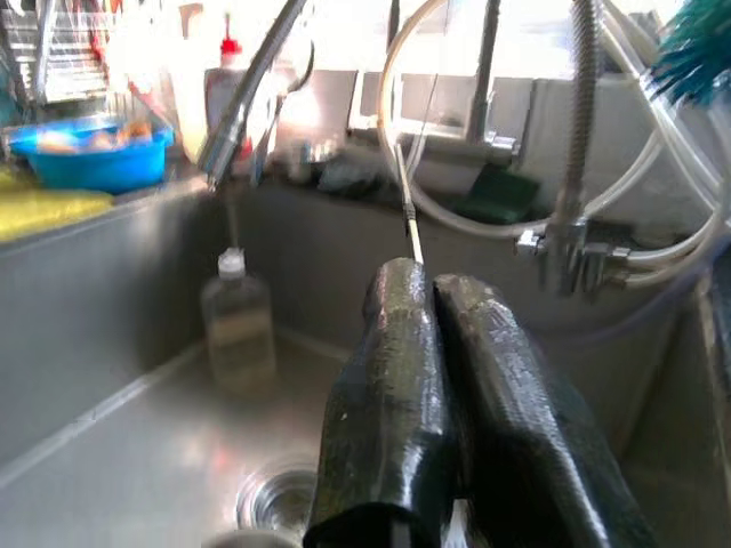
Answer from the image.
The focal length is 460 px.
<question>which is deeper the surface at (x=186, y=354) or the surface at (x=525, y=127)
Reply in plain English.</question>
<answer>The surface at (x=186, y=354) is deeper.</answer>
<question>From this vantage point, how far off is the surface at (x=634, y=257)? Reply in plain English.</question>
<answer>Its depth is about 29.2 cm.</answer>
<question>Taking the surface at (x=483, y=19) as the closer one, how much farther is the surface at (x=283, y=356)? Reply in plain English.</question>
<answer>It's 21.9 cm deeper.</answer>
<question>Which one's nearer, the surface at (x=131, y=304) or the surface at (x=131, y=27)? Reply in plain English.</question>
<answer>The surface at (x=131, y=304), it seems.</answer>
